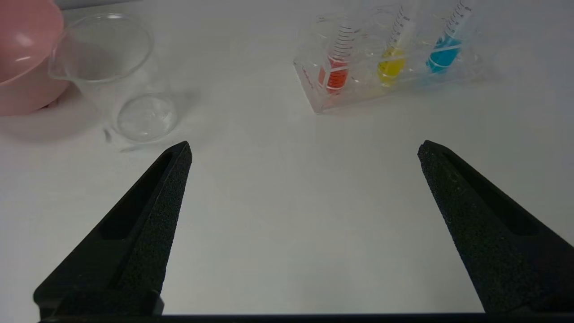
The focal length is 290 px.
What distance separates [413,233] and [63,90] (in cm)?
40.8

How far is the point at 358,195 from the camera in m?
0.312

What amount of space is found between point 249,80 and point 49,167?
0.798 ft

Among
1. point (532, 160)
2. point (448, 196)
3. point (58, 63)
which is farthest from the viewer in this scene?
point (532, 160)

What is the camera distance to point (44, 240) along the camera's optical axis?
0.273 meters

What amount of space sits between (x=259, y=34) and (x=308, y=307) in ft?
1.158

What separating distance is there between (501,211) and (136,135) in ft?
1.105

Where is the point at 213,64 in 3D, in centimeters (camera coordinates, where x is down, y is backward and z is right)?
(-12.5, -38.2, -9.4)

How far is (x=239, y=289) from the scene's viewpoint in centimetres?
26.4

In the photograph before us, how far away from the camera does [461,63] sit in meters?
0.409

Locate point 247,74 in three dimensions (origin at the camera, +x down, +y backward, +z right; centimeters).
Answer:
(-11.1, -37.9, -4.8)

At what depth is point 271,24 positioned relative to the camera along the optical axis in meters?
0.424

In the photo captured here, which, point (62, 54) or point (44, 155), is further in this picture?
point (44, 155)

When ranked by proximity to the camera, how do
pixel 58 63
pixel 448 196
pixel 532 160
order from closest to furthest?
pixel 448 196, pixel 58 63, pixel 532 160

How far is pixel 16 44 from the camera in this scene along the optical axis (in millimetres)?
338

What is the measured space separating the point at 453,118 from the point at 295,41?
23.5 cm

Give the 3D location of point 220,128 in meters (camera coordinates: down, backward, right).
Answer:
(-0.036, -0.339, -0.075)

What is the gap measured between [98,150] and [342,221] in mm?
276

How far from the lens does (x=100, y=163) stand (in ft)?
1.019

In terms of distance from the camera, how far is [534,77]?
40.9 centimetres

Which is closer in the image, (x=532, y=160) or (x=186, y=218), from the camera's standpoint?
(x=186, y=218)

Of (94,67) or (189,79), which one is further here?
(189,79)

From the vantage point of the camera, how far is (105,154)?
31.6cm
